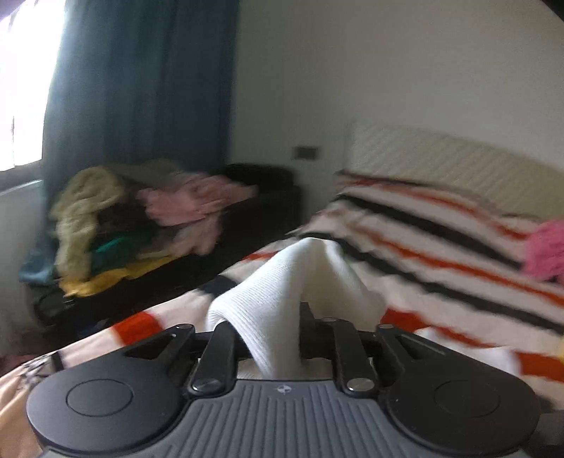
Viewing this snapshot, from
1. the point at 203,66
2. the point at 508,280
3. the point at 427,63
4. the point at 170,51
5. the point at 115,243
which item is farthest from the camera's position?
the point at 203,66

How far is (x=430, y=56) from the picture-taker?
3.225ft

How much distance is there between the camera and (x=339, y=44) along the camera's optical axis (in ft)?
4.05

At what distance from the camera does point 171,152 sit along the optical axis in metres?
1.47

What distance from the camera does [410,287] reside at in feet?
2.00

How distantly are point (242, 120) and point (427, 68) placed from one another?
4.408 feet

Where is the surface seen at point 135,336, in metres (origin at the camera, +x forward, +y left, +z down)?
(0.371, 0.253, 0.152)

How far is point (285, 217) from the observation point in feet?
4.67

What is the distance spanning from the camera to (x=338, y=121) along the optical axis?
1425mm

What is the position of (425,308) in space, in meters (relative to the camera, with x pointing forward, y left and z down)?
(0.535, -0.324, 0.144)

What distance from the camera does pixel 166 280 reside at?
103.6 centimetres

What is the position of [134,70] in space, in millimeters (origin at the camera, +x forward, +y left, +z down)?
(1045, 848, -984)

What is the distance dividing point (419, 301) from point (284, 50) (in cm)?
173.9

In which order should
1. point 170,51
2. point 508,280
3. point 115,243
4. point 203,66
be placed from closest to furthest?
point 508,280 < point 115,243 < point 170,51 < point 203,66

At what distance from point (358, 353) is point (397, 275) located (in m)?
0.65

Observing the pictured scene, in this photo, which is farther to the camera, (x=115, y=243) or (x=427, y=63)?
(x=427, y=63)

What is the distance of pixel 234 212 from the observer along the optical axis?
113.4 cm

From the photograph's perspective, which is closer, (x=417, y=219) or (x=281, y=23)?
(x=417, y=219)

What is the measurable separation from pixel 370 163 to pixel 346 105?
0.40 m

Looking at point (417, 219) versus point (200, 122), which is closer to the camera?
point (417, 219)

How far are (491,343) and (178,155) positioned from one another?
5.847 ft

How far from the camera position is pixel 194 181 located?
1.29m

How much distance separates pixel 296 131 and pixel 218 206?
2.625ft
